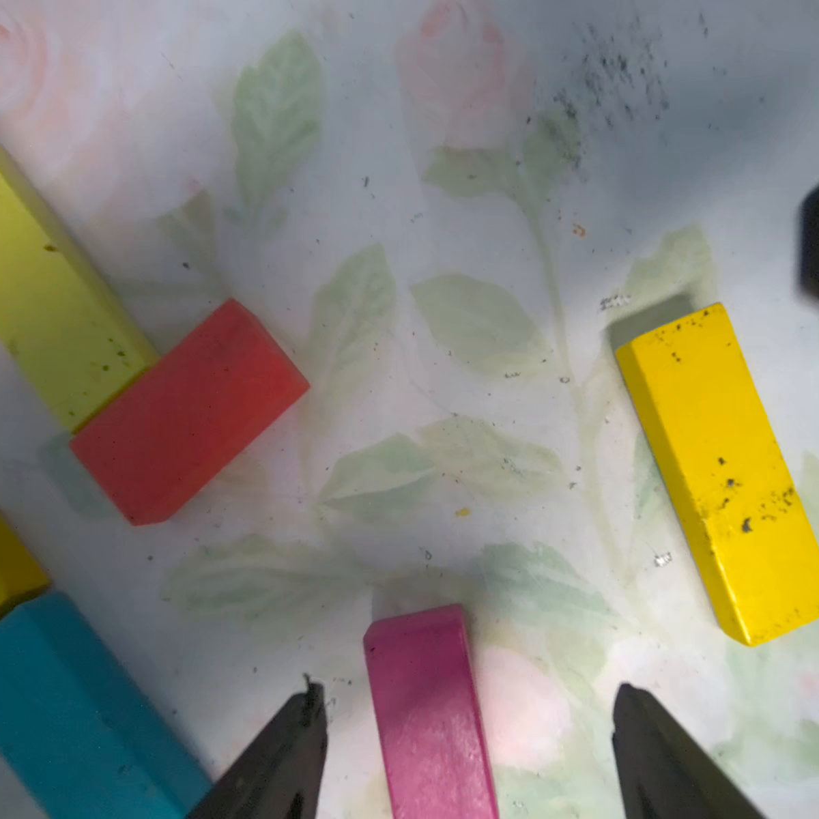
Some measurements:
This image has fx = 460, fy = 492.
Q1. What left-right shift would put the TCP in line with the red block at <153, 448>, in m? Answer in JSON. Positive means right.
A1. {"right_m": -0.085}

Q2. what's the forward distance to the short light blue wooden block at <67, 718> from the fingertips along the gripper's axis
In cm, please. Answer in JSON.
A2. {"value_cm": 1.6}

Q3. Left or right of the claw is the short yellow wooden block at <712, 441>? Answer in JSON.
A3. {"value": "right"}

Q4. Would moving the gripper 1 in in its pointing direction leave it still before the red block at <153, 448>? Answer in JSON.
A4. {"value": true}

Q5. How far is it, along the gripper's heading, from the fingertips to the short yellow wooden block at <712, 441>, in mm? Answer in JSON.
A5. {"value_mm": 51}

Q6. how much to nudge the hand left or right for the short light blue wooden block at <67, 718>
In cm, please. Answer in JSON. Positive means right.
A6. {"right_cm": -10.9}

